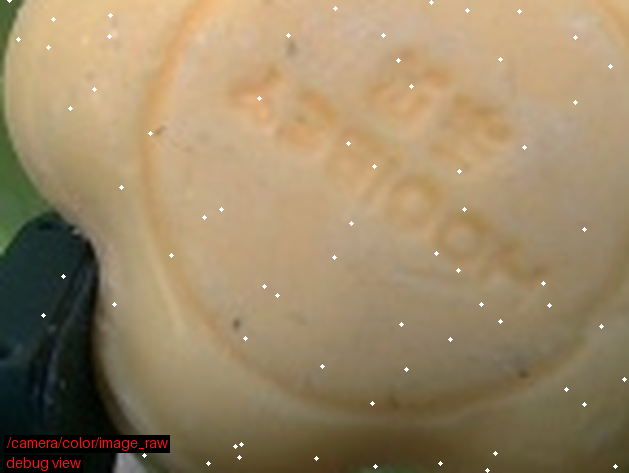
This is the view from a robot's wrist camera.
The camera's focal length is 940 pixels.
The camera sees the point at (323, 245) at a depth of 0.062 meters.
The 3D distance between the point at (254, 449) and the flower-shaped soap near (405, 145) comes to 0.024 meters.
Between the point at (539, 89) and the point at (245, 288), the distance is 0.023 meters.
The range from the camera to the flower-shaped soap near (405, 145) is 0.061 meters.
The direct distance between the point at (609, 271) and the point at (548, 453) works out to 0.014 meters.
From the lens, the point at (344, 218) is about 0.062 meters away.
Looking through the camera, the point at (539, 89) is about 0.062 meters away.
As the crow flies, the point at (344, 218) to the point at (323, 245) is 0.002 meters.
